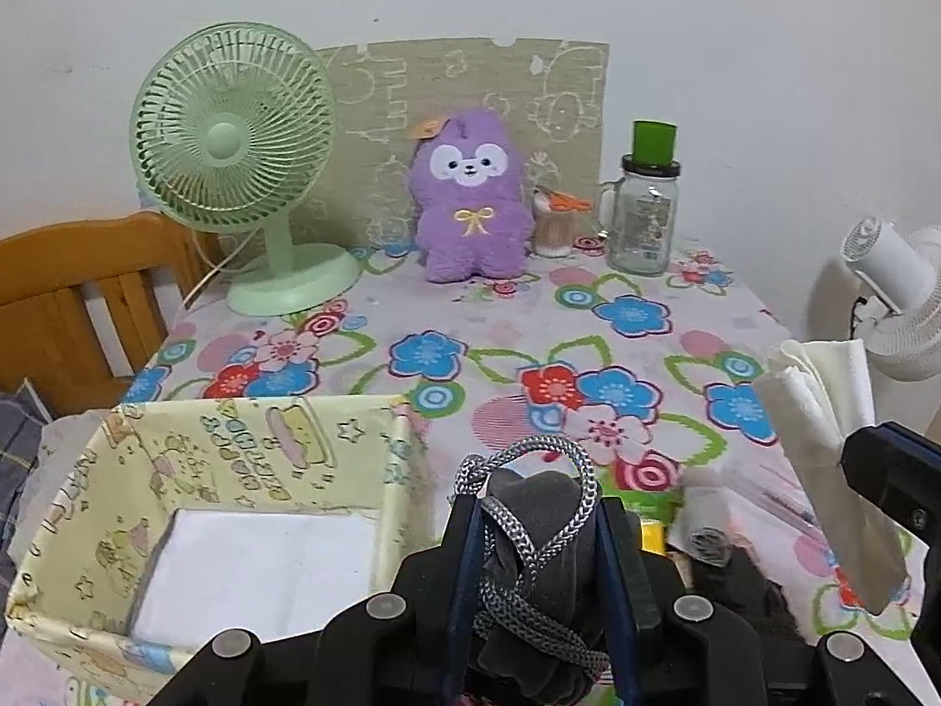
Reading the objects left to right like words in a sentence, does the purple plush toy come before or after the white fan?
before
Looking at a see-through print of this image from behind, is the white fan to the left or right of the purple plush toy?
left
